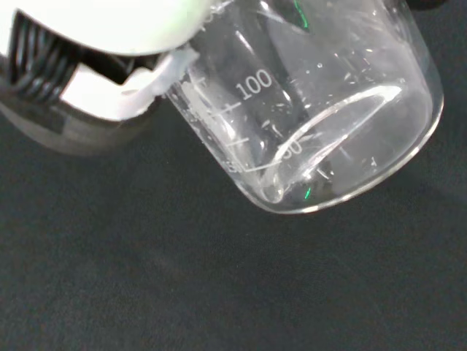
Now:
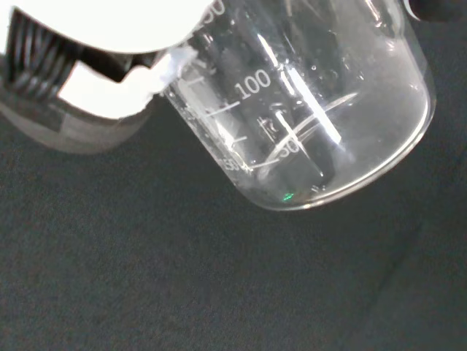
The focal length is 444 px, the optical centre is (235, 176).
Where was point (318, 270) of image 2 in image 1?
[413, 339]
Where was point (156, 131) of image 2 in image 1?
[197, 177]
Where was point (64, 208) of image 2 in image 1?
[105, 262]
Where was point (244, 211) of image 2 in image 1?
[303, 262]
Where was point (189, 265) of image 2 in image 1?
[243, 329]
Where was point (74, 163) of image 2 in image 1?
[115, 214]
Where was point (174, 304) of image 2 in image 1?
out of view
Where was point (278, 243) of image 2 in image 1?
[352, 302]
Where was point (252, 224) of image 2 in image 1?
[315, 277]
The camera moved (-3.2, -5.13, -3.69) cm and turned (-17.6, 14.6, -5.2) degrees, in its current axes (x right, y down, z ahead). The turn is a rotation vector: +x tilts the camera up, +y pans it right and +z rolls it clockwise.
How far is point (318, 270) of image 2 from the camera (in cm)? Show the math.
Match in image 1: (413, 339)
Lens distortion: small
Without the rotation = (413, 339) rotated by (17.6, -14.6, 5.2) degrees = (277, 199)
Shift in y = 199 − 270 = -71 px
Pixels from centre = 199 − 176 = 23 px
Depth = (focal length × move down − pixels from centre × move ahead) / shift = (444 × (-5.13) − 23 × (-3.69)) / (-71) = (-2277.72 − (-84.87)) / (-71) = -2192.85 / (-71) = 30.9 cm
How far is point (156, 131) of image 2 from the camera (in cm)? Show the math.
Match in image 1: (197, 177)
Lens distortion: small
Without the rotation = (197, 177) rotated by (17.6, -14.6, 5.2) degrees = (79, 22)
Shift in y = 22 − 131 = -109 px
Pixels from centre = 22 − 176 = -154 px
Depth = (focal length × move down − pixels from centre × move ahead) / shift = (444 × (-5.13) − (-154) × (-3.69)) / (-109) = (-2277.72 − 568.26) / (-109) = -2845.98 / (-109) = 26.1 cm
